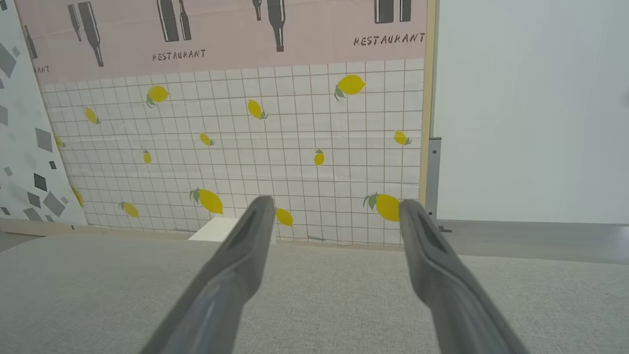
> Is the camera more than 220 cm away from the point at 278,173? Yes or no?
no
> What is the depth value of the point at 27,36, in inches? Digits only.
40.1
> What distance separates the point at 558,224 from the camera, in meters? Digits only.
1.012
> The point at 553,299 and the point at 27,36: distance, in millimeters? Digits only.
1501
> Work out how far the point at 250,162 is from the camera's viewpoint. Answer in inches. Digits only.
39.2
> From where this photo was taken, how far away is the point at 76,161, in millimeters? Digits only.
1170
